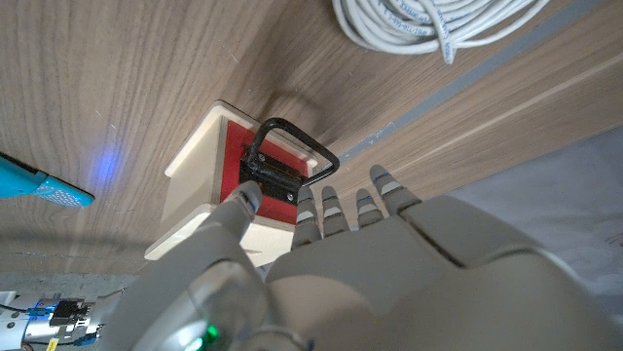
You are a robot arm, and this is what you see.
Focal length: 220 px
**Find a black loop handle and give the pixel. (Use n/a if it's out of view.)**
(295,154)

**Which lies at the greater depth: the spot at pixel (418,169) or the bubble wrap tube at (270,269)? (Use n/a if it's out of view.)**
n/a

